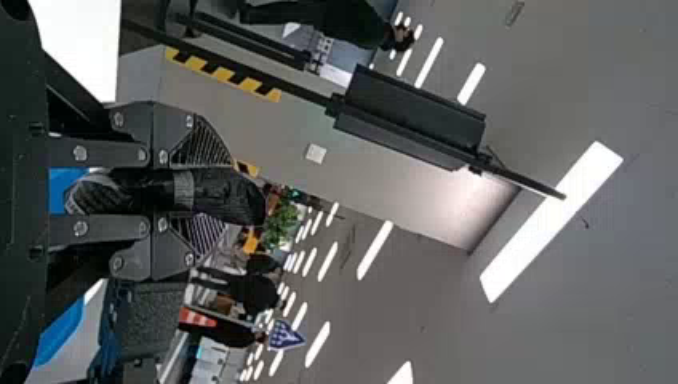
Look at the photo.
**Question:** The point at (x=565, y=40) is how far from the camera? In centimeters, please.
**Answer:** That's 265.5 cm.

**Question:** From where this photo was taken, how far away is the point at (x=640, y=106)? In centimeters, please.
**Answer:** Estimated at 186.0 cm.

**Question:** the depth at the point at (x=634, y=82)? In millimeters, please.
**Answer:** About 1948 mm from the camera.

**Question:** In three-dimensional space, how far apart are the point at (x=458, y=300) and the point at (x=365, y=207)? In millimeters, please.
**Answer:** Somewhere around 1118 mm.

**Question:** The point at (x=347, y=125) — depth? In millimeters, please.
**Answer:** About 1677 mm.

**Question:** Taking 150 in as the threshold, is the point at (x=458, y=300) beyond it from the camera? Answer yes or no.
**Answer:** No

